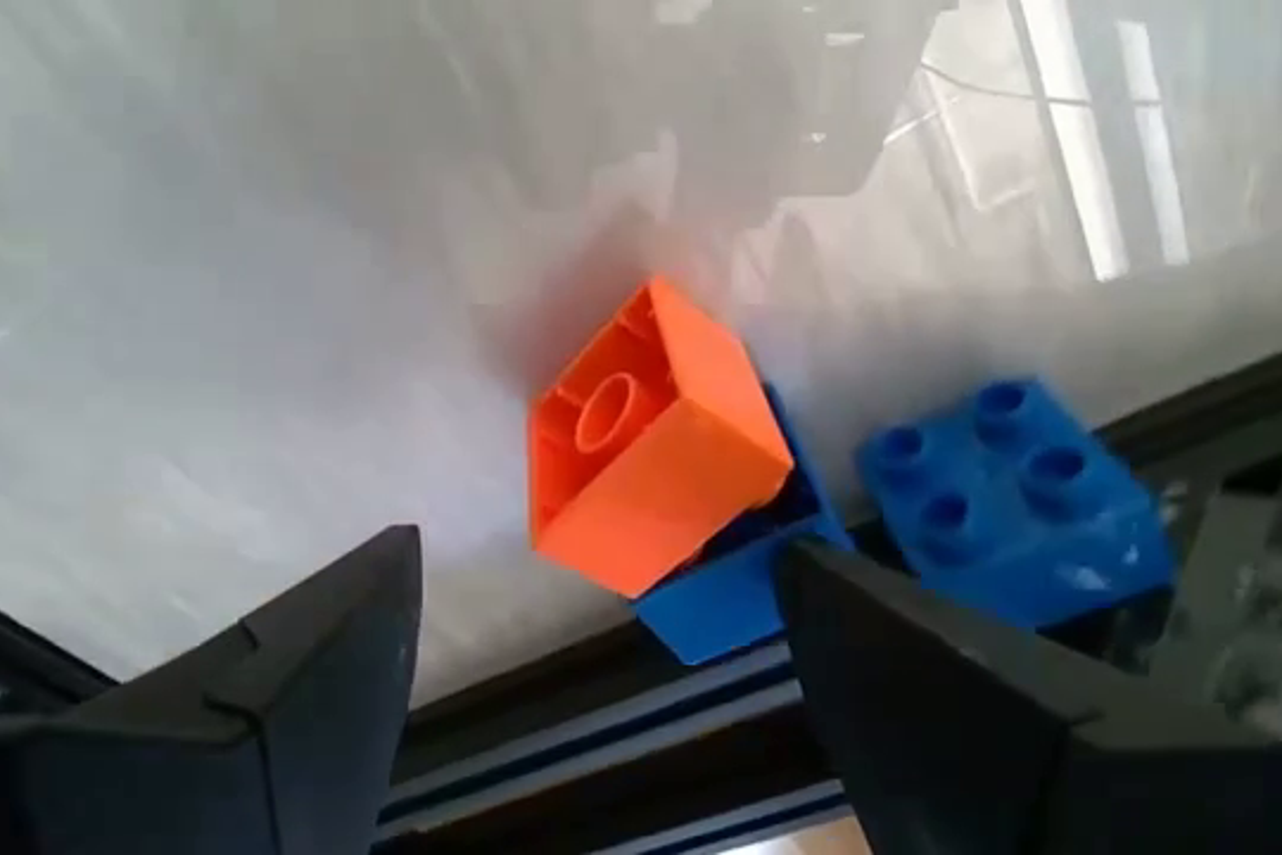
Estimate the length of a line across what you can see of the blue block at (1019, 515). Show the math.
Physical span ≈ 3.5 cm
Endpoints: (968, 399), (1064, 618)
Apparent span = √((1064 - 968)² + (618 - 399)²) = 239 px
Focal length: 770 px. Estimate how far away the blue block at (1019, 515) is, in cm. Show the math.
Depth = focal length · physical span / apparent span = 770 · 3.5 / 239 = 11.3 cm
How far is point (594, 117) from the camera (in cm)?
9.3
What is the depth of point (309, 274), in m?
0.107
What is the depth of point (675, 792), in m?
0.178
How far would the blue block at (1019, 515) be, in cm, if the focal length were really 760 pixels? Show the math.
Depth = focal length · physical span / apparent span = 760 · 3.5 / 239 = 11.1 cm
